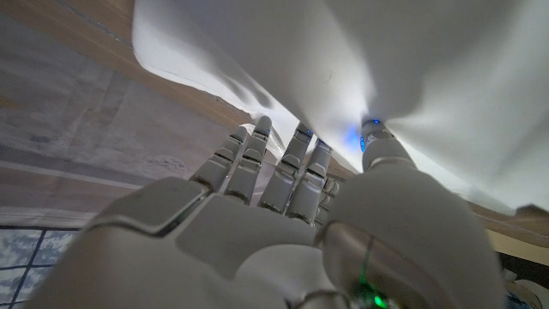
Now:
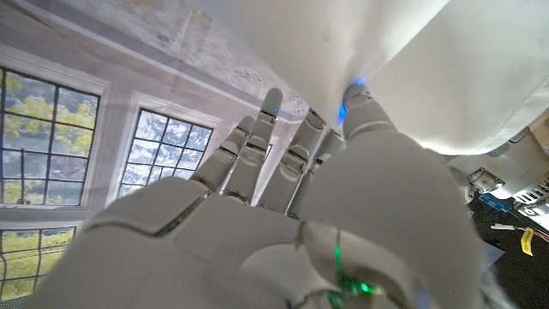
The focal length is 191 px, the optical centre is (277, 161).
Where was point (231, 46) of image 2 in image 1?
[141, 138]
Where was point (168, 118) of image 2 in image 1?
[44, 230]
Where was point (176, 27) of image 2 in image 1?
[61, 127]
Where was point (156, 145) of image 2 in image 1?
[20, 272]
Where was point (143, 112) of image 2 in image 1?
[1, 231]
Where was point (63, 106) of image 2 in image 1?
out of view
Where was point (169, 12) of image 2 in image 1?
[52, 113]
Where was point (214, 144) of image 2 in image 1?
hidden
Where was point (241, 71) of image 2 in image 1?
[157, 160]
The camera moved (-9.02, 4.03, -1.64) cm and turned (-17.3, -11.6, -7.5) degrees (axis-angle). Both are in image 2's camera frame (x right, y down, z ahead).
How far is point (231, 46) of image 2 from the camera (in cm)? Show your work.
Match in image 1: (141, 138)
Lens distortion: small, but non-square pixels can throw off triangulation
Estimated depth ≈ 46.8 cm
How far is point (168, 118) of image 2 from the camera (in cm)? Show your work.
Match in image 1: (44, 230)
Lens distortion: small
Without the rotation = (44, 230) rotated by (17.3, 11.6, 7.5) degrees = (125, 141)
Parallax in x = 125 - 168 = -43 px
Pixels from centre = 125 - 277 = -152 px
Depth = (focal length × move right - pixels from centre × move ahead) / parallax = (191 × (-9.02) - (-152) × (-1.64)) / (-43) = (-1722.82 - 249.28) / (-43) = -1972.1 / (-43) = 45.9 cm
